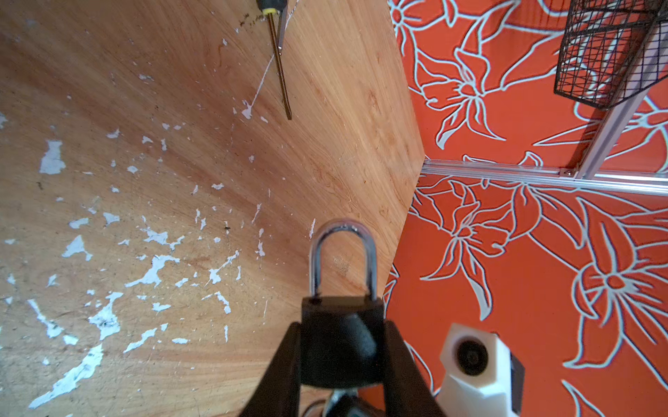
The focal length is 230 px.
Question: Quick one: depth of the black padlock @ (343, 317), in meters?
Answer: 0.086 m

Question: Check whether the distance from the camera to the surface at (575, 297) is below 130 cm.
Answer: yes

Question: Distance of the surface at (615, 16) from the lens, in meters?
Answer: 0.344 m

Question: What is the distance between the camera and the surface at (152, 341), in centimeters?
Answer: 20.0 cm

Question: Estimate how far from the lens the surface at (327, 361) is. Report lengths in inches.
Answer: 3.4 in

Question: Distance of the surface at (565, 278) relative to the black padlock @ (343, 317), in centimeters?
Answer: 70.4 cm

